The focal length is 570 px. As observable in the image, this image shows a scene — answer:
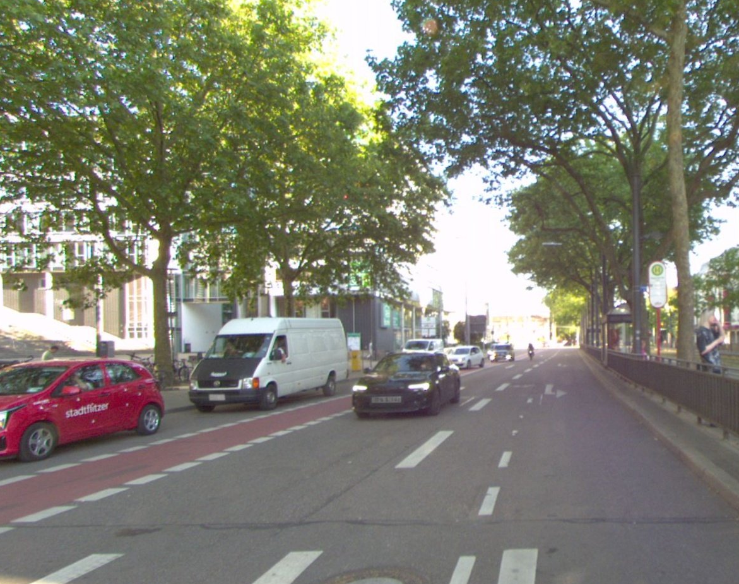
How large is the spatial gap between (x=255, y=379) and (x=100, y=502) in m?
7.88

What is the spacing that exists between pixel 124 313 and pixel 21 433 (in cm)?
6493

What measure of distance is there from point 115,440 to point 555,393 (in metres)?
11.3

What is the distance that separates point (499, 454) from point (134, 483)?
15.8 ft

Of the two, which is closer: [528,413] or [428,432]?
[428,432]

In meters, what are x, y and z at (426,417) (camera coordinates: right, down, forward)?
(1.28, 2.67, 12.32)

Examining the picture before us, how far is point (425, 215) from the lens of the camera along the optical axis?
118 feet

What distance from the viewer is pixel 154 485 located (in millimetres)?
8194

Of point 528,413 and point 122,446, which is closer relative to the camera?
point 122,446

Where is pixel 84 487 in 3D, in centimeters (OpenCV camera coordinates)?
(-345, 253, 848)

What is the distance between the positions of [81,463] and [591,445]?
26.0 ft

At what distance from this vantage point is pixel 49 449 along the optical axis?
10.1 m

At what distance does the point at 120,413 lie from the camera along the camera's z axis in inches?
453

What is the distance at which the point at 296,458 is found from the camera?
9.46m

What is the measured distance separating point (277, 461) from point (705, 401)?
6446 millimetres

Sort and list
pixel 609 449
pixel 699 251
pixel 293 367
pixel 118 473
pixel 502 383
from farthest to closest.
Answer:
pixel 699 251, pixel 502 383, pixel 293 367, pixel 118 473, pixel 609 449

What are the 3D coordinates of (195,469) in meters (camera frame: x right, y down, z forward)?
(-2.33, 2.57, 9.07)

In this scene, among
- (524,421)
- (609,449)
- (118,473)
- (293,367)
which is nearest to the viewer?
(609,449)

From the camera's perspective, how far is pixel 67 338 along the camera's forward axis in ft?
213

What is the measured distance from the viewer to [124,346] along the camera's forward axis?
214 feet

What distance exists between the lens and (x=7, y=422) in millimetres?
9651

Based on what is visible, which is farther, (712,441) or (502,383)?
(502,383)

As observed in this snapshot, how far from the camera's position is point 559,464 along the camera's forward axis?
717cm
